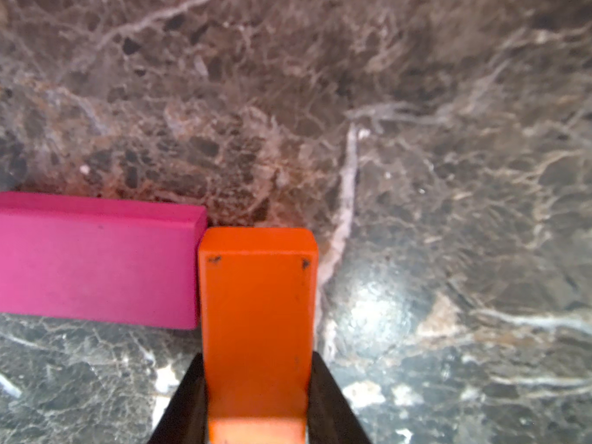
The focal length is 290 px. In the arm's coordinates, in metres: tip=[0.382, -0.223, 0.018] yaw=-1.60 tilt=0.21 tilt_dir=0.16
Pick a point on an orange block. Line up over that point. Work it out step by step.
Orange block: pixel (258, 265)
Where the gripper would land: (255, 367)
Gap right in the image: about 0.001 m
Gap up in the image: about 0.041 m
Image right, in the arm's axes = (cos(yaw), sin(yaw)) = (cos(-1.60), sin(-1.60)) = (-0.029, -1.000)
Image up, in the arm's axes = (-sin(yaw), cos(yaw)) = (1.000, -0.029)
Move = gap right * image right + gap up * image up = 0.001 * (-0.029, -1.000) + 0.041 * (1.000, -0.029) = (0.041, -0.002) m
Target = tip + move = (0.382, -0.223) + (0.041, -0.002) = (0.423, -0.225) m
Length of the move = sqrt(0.041^2 + (-0.002)^2) = 0.041 m
Already lined up (within 0.02 m)? 0.041 >= 0.02, so no
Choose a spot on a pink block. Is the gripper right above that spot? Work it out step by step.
Pink block: pixel (62, 256)
Where the gripper would land: (255, 367)
Gap right in the image: about -0.048 m
Gap up in the image: about 0.043 m
Image right, in the arm's axes = (cos(yaw), sin(yaw)) = (cos(-1.60), sin(-1.60)) = (-0.029, -1.000)
Image up, in the arm's axes = (-sin(yaw), cos(yaw)) = (1.000, -0.029)
Move = gap right * image right + gap up * image up = -0.048 * (-0.029, -1.000) + 0.043 * (1.000, -0.029) = (0.044, 0.047) m
Target = tip + move = (0.382, -0.223) + (0.044, 0.047) = (0.426, -0.176) m
Length of the move = sqrt(0.044^2 + 0.047^2) = 0.064 m
Lined up (within 0.02 m)? 0.064 >= 0.02, so no
